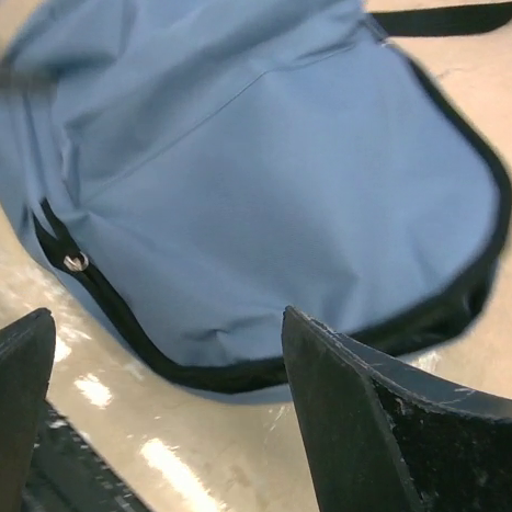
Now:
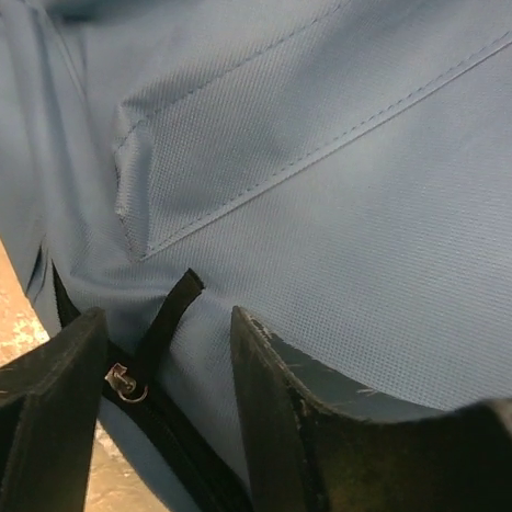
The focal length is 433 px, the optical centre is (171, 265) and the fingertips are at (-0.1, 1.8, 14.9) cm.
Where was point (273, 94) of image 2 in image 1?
[134, 119]
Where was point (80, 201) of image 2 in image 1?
[46, 177]
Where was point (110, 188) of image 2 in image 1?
[62, 170]
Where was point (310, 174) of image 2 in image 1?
[157, 159]
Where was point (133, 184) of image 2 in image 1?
[69, 165]
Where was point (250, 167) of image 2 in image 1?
[127, 156]
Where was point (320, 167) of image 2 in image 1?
[160, 154]
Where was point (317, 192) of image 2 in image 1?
[161, 168]
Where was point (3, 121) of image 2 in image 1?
[3, 139]
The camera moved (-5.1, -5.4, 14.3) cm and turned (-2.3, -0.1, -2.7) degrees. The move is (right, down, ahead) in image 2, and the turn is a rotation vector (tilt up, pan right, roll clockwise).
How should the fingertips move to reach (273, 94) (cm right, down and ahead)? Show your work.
In image 1: (134, 119)
Lens distortion: small
Corrected for the turn = (134, 119) rotated by (2.3, 0.1, 2.7) degrees = (142, 98)
Parallax in x = 142 - 273 = -131 px
Pixels from centre = 142 - 171 = -29 px
Depth = (focal length * move right - pixels from centre * move ahead) / parallax = (433 * (-5.1) - (-29) * 14.3) / (-131) = (-2208.3 - (-414.7)) / (-131) = -1793.6 / (-131) = 13.7 cm
Right of the camera = (x - centre x) * depth / focal length = (273 - 171) * 13.7 / 433 = 3.2 cm
Down from the camera = (y - centre y) * depth / focal length = (94 - 265) * 13.7 / 433 = -5.4 cm
Offset = (right, down, depth) - fingertips = (3.2, -5.4, 13.7) - (-0.1, 1.8, 14.9) = (3.3, -7.2, -1.2) cm
Would the fingertips close on that exact spot? no
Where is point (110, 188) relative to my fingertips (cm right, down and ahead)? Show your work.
In image 1: (62, 170)
Lens distortion: small
Corrected for the turn = (62, 170) rotated by (2.3, 0.1, 2.7) degrees = (67, 147)
Parallax in x = 67 - 110 = -43 px
Pixels from centre = 67 - 171 = -104 px
Depth = (focal length * move right - pixels from centre * move ahead) / parallax = (433 * (-5.1) - (-104) * 14.3) / (-43) = (-2208.3 - (-1487.2)) / (-43) = -721.1 / (-43) = 16.8 cm
Right of the camera = (x - centre x) * depth / focal length = (110 - 171) * 16.8 / 433 = -2.4 cm
Down from the camera = (y - centre y) * depth / focal length = (188 - 265) * 16.8 / 433 = -3.0 cm
Offset = (right, down, depth) - fingertips = (-2.4, -3.0, 16.8) - (-0.1, 1.8, 14.9) = (-2.3, -4.8, 1.9) cm
Would the fingertips close on that exact spot? no
